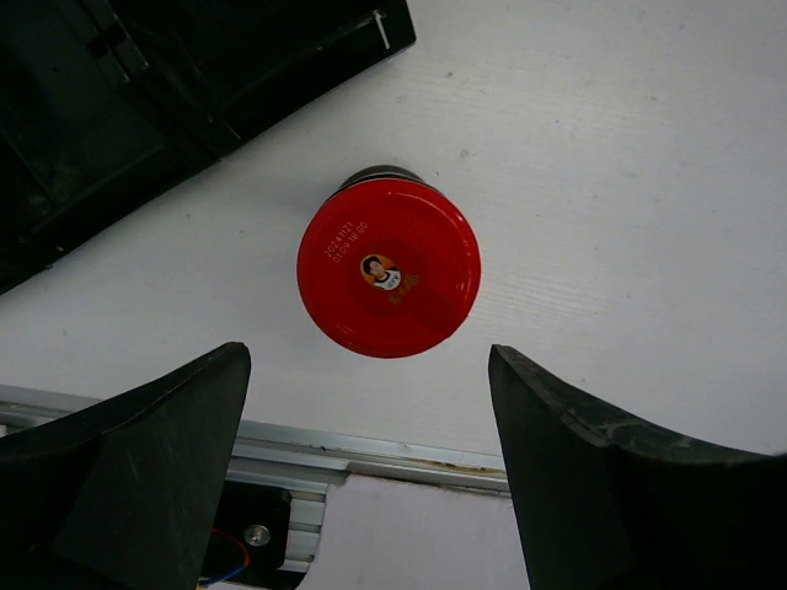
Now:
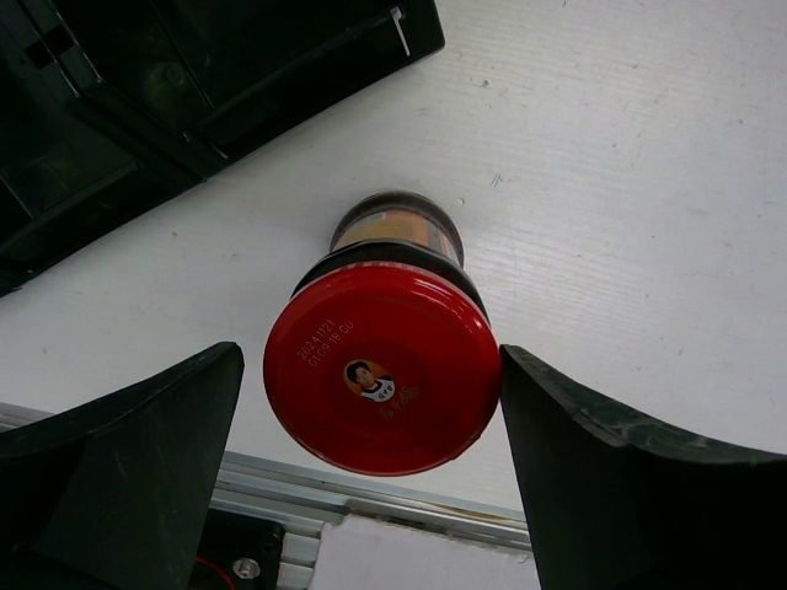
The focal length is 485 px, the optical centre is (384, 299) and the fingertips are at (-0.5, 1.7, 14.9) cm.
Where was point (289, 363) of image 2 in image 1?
[317, 264]
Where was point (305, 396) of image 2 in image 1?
[330, 290]
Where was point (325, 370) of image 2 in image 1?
[345, 265]
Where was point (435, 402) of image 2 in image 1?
[431, 287]
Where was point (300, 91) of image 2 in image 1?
[300, 80]
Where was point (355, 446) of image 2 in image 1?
[370, 332]
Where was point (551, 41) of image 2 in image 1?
[501, 38]
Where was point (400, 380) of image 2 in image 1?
[404, 270]
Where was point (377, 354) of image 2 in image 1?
[386, 250]
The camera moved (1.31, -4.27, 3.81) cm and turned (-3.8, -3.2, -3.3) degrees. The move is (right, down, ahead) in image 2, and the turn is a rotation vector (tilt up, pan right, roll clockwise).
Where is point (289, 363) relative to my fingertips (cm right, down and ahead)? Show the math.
In image 1: (317, 264)
Lens distortion: small
Without the rotation = (317, 264) rotated by (3.8, 3.2, 3.3) degrees = (347, 229)
Shift in y = 229 - 363 = -134 px
Pixels from centre = 229 - 299 = -70 px
Depth = (focal length * move down - pixels from centre * move ahead) / shift = (485 * (-4.27) - (-70) * 3.81) / (-134) = (-2070.95 - (-266.7)) / (-134) = -1804.25 / (-134) = 13.5 cm
Right of the camera = (x - centre x) * depth / focal length = (289 - 384) * 13.5 / 485 = -2.6 cm
Down from the camera = (y - centre y) * depth / focal length = (363 - 299) * 13.5 / 485 = 1.8 cm
Offset = (right, down, depth) - fingertips = (-2.6, 1.8, 13.5) - (-0.5, 1.7, 14.9) = (-2.1, 0.1, -1.4) cm
If I closed now, would that point be between the fingertips? maybe
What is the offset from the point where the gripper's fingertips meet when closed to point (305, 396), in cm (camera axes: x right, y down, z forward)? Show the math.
In image 1: (330, 290)
Lens distortion: small
Without the rotation = (330, 290) rotated by (3.8, 3.2, 3.3) degrees = (359, 256)
Shift in y = 256 - 396 = -140 px
Pixels from centre = 256 - 299 = -43 px
Depth = (focal length * move down - pixels from centre * move ahead) / shift = (485 * (-4.27) - (-43) * 3.81) / (-140) = (-2070.95 - (-163.83)) / (-140) = -1907.12 / (-140) = 13.6 cm
Right of the camera = (x - centre x) * depth / focal length = (305 - 384) * 13.6 / 485 = -2.2 cm
Down from the camera = (y - centre y) * depth / focal length = (396 - 299) * 13.6 / 485 = 2.7 cm
Offset = (right, down, depth) - fingertips = (-2.2, 2.7, 13.6) - (-0.5, 1.7, 14.9) = (-1.7, 1.0, -1.3) cm
If I closed now, would that point be between the fingertips? yes
